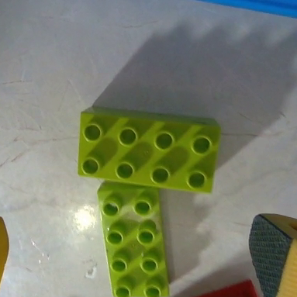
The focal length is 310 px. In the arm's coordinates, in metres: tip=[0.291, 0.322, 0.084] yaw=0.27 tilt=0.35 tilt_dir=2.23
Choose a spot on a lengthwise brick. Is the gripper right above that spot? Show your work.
Lengthwise brick: pixel (134, 250)
Where the gripper would land: (143, 179)
Error right in the picture: about -0.005 m
Error up in the picture: about -0.042 m
Picture right, in the arm's axes = (cos(yaw), sin(yaw)) = (cos(0.27), sin(0.27)) = (0.964, 0.267)
Picture up, in the arm's axes = (-sin(yaw), cos(yaw)) = (-0.267, 0.964)
Move = error right * picture right + error up * picture up = -0.005 * (0.964, 0.267) + (-0.042) * (-0.267, 0.964) = (0.006, -0.042) m
Target = tip + move = (0.291, 0.322) + (0.006, -0.042) = (0.297, 0.280) m
Length of the move = sqrt(0.006^2 + (-0.042)^2) = 0.042 m
Lined up (within 0.02 m)? 0.042 >= 0.02, so no
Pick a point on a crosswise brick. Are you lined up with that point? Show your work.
Crosswise brick: pixel (149, 149)
Where the gripper would land: (143, 179)
Error right in the picture: about 0.003 m
Error up in the picture: about 0.015 m
Picture right, in the arm's axes = (cos(yaw), sin(yaw)) = (cos(0.27), sin(0.27)) = (0.964, 0.267)
Picture up, in the arm's axes = (-sin(yaw), cos(yaw)) = (-0.267, 0.964)
Move = error right * picture right + error up * picture up = 0.003 * (0.964, 0.267) + 0.015 * (-0.267, 0.964) = (-0.001, 0.015) m
Target = tip + move = (0.291, 0.322) + (-0.001, 0.015) = (0.290, 0.337) m
Length of the move = sqrt((-0.001)^2 + 0.015^2) = 0.015 m
Lined up (within 0.02 m)? 0.015 < 0.02, so yes
